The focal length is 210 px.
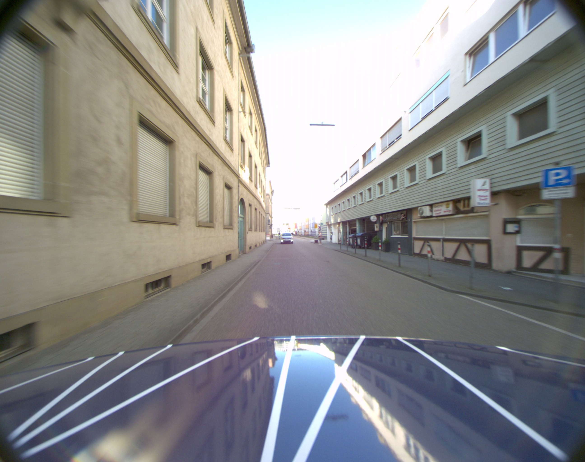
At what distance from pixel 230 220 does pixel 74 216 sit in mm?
8032

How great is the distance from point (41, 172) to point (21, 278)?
4.30 feet

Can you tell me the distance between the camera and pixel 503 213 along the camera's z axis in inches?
283

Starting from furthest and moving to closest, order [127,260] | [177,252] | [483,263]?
1. [483,263]
2. [177,252]
3. [127,260]

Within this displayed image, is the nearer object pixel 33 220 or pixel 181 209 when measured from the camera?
pixel 33 220

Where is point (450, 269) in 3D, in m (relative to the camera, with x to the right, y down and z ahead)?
(6.76, 1.57, 8.86)

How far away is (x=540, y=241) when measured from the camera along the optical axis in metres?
6.85

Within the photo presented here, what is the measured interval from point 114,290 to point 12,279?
4.71ft

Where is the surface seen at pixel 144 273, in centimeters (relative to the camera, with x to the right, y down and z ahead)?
(-320, 86, 441)

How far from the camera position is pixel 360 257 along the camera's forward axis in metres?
13.2

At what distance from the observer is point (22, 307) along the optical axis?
2.41 m

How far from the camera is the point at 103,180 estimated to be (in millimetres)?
3450

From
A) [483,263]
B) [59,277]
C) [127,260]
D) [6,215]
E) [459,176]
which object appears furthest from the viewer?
[459,176]

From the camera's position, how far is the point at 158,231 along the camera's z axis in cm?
487

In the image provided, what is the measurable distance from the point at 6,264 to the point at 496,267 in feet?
38.8

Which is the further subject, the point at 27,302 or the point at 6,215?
the point at 27,302

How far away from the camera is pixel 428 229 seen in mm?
11157

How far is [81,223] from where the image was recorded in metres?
3.08

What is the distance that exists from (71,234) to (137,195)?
1723mm

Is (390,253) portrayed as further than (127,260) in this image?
Yes

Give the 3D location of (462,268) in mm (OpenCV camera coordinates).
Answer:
(7328, 1518, 8927)

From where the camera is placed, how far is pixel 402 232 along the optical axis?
1359 cm

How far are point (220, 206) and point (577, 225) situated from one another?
12356 mm
